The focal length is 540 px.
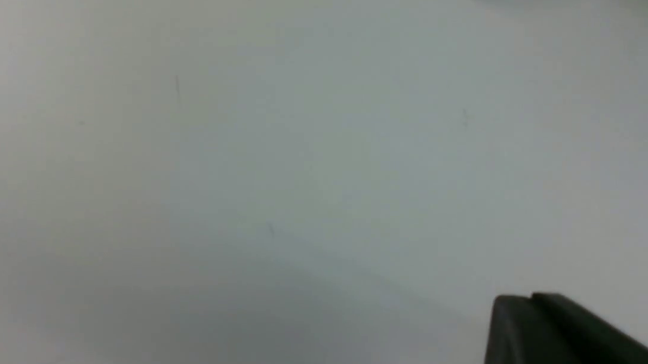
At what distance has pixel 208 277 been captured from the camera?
205 mm

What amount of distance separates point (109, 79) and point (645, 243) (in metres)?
0.219

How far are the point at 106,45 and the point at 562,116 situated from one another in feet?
0.586

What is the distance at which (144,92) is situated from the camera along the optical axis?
0.207 m

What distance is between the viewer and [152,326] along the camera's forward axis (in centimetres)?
20.3

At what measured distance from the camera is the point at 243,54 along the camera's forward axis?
0.689 ft

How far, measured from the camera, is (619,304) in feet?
0.700

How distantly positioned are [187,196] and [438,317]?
0.107 m

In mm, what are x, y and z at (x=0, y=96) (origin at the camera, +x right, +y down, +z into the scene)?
(-120, -32, 205)

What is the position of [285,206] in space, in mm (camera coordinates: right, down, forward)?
(-15, 10, 208)

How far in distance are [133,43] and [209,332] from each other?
11.3 cm

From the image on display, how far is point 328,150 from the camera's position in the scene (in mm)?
210

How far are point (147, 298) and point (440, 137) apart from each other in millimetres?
128

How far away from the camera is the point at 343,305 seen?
208 mm

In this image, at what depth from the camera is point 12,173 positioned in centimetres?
20.3

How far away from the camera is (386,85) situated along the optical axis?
0.697ft

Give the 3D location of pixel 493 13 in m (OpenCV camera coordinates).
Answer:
(0.067, -0.067, 0.216)

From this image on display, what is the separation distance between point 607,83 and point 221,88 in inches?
6.04
